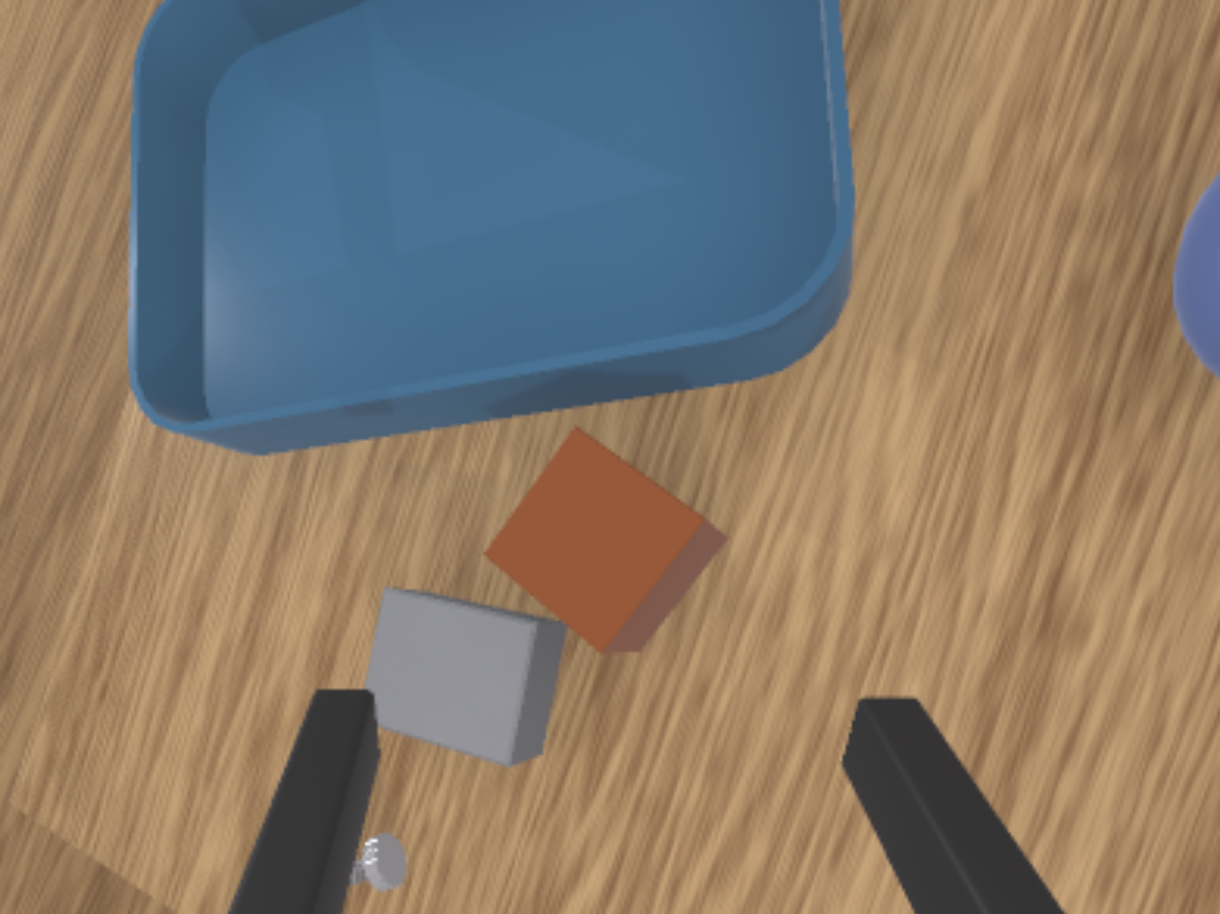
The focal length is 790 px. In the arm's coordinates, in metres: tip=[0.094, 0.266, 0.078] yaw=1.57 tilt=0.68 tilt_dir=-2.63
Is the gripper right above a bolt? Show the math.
Bolt: at (382, 862)
Going straight down, the gripper lands at: (668, 702)
Error right in the image ≈ -0.074 m
Error up in the image ≈ -0.045 m
Image right, in the arm's axes = (cos(yaw), sin(yaw)) = (cos(1.57), sin(1.57)) = (0.001, 1.000)
Image up, in the arm's axes = (-sin(yaw), cos(yaw)) = (-1.000, 0.001)
Move = error right · image right + error up · image up = -0.074 · (0.001, 1.000) + (-0.045) · (-1.000, 0.001) = (0.045, -0.074) m
New position = tip + move = (0.094, 0.266) + (0.045, -0.074) = (0.139, 0.192) m
Distance to move = √(0.045² + (-0.074)²) = 0.087 m
Lined up (within 0.02 m)? 0.087 ≥ 0.02, so no
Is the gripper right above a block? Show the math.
Block: at (603, 547)
Going straight down, the gripper lands at: (668, 702)
Error right in the image ≈ -0.006 m
Error up in the image ≈ 0.035 m
Image right, in the arm's axes = (cos(yaw), sin(yaw)) = (cos(1.57), sin(1.57)) = (0.001, 1.000)
Image up, in the arm's axes = (-sin(yaw), cos(yaw)) = (-1.000, 0.001)
Move = error right · image right + error up · image up = -0.006 · (0.001, 1.000) + 0.035 · (-1.000, 0.001) = (-0.035, -0.006) m
New position = tip + move = (0.094, 0.266) + (-0.035, -0.006) = (0.059, 0.260) m
Distance to move = √((-0.035)² + (-0.006)²) = 0.036 m
Lined up (within 0.02 m)? 0.036 ≥ 0.02, so no
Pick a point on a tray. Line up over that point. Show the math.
Tray: at (497, 141)
Going straight down, the gripper lands at: (668, 702)
Error right in the image ≈ -0.046 m
Error up in the image ≈ 0.154 m
Image right, in the arm's axes = (cos(yaw), sin(yaw)) = (cos(1.57), sin(1.57)) = (0.001, 1.000)
Image up, in the arm's axes = (-sin(yaw), cos(yaw)) = (-1.000, 0.001)
Move = error right · image right + error up · image up = -0.046 · (0.001, 1.000) + 0.154 · (-1.000, 0.001) = (-0.154, -0.046) m
New position = tip + move = (0.094, 0.266) + (-0.154, -0.046) = (-0.060, 0.220) m
Distance to move = √((-0.154)² + (-0.046)²) = 0.161 m
Lined up to begin with (within 0.02 m)? 0.161 ≥ 0.02, so no
